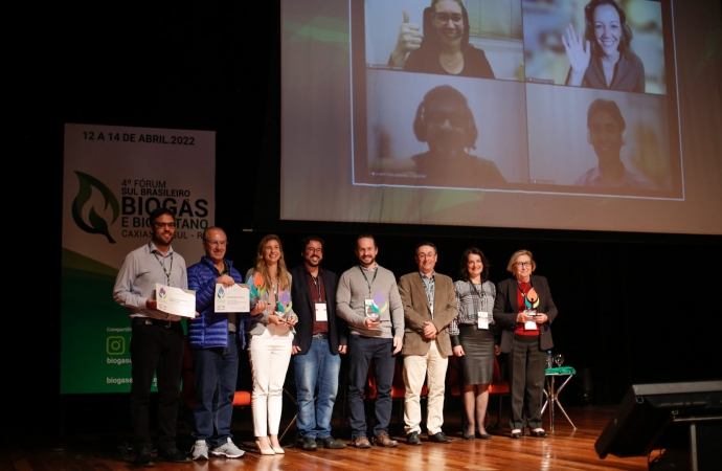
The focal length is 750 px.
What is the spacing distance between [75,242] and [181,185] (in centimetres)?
90

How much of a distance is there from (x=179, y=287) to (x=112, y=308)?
1.63 m

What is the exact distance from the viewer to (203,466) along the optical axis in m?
4.06

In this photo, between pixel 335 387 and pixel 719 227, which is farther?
pixel 719 227

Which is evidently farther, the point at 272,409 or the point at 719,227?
the point at 719,227

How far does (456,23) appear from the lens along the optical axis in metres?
5.79

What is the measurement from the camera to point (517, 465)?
12.9 feet

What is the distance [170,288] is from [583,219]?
333 cm

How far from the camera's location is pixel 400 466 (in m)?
3.95

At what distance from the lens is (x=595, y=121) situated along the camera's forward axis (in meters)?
5.96

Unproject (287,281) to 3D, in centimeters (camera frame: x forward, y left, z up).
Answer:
(475, 47, -29)

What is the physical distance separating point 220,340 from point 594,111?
351 centimetres

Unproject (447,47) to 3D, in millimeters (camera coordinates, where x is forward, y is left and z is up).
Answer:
(5746, -665, 1446)

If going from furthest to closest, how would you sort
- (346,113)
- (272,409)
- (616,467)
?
1. (346,113)
2. (272,409)
3. (616,467)

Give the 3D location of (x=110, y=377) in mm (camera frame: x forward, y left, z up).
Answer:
(5617, 1886, -1067)

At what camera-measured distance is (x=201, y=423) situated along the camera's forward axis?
14.3ft

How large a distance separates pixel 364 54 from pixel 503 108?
1154mm

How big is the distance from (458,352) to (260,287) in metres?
1.58

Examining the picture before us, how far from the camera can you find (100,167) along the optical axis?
18.8ft

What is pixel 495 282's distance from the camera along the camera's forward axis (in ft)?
23.5

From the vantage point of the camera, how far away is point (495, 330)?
554 centimetres

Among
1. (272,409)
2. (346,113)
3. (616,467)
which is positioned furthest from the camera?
(346,113)
